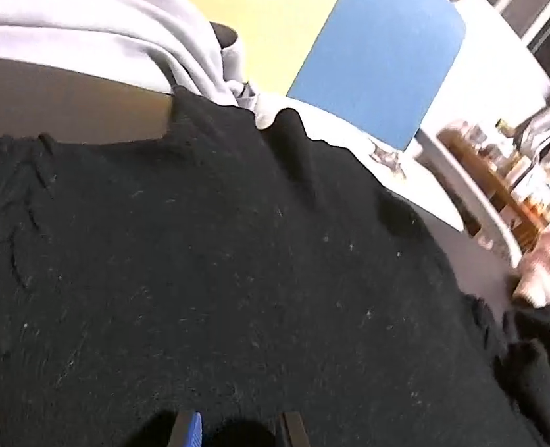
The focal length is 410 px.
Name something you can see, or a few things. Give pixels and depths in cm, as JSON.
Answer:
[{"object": "black knit garment", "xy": [181, 277], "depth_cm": 15.8}, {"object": "grey hoodie", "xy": [36, 20], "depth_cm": 42.2}]

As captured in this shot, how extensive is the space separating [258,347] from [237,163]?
0.123 metres

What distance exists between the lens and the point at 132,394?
11.5 centimetres

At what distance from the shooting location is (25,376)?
9.9cm

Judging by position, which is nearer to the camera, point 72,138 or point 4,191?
point 4,191

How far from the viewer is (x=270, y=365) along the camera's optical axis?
0.150 metres

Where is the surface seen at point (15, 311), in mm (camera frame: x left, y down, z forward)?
(84, 25, 110)

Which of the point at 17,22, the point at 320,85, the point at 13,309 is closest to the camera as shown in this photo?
the point at 13,309

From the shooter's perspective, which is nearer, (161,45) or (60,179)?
(60,179)

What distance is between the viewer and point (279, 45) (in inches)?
31.27

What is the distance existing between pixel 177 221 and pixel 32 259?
0.227ft

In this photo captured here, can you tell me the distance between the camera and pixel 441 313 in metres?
0.246

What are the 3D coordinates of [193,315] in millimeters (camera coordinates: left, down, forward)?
(31, 35, 148)

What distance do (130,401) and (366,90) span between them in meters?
0.920

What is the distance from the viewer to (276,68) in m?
0.819

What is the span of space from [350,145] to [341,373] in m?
0.590

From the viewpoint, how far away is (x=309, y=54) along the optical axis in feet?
2.702

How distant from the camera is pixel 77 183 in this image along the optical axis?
0.166 metres
